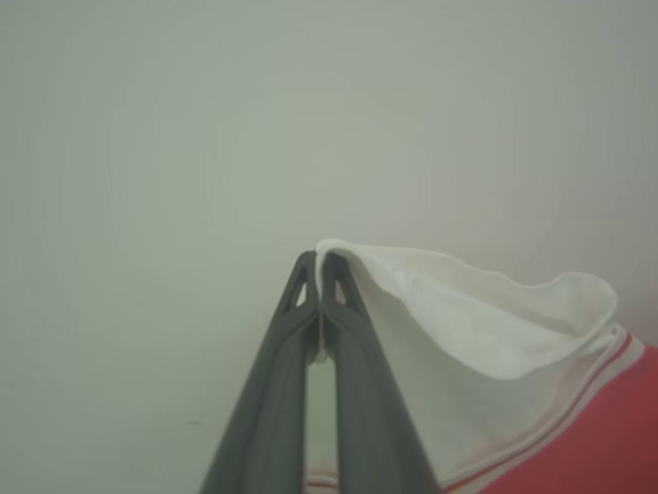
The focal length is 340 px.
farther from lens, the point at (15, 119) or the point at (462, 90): the point at (462, 90)
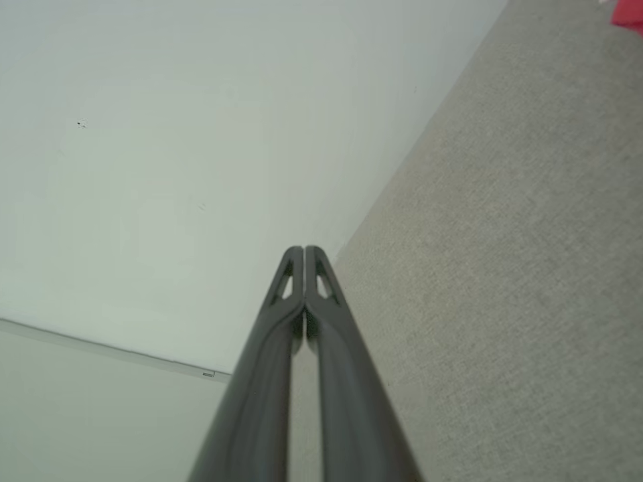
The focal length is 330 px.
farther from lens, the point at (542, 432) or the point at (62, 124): the point at (62, 124)
